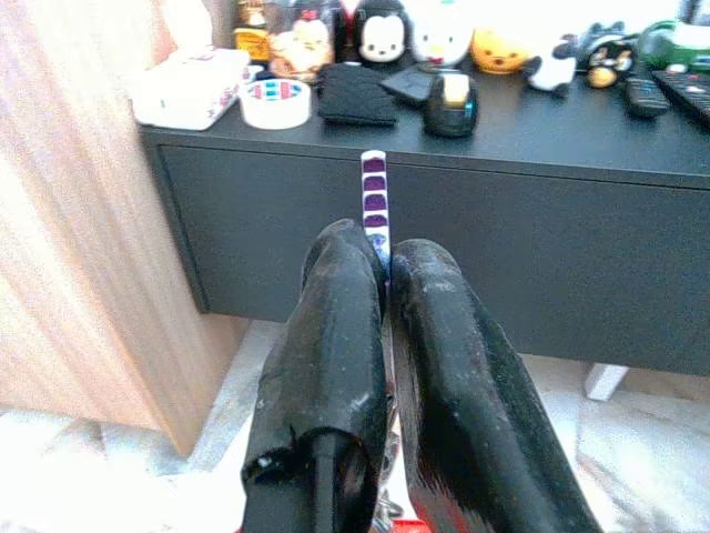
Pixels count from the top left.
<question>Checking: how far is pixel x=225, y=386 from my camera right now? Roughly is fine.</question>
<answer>92 cm</answer>
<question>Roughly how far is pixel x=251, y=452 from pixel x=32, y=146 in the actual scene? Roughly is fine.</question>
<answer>48 cm</answer>
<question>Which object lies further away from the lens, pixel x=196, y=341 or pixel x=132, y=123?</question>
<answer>Pixel x=196, y=341</answer>
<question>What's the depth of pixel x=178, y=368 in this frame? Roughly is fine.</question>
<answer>73 cm</answer>
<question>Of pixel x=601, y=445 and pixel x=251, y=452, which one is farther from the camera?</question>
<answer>Pixel x=601, y=445</answer>
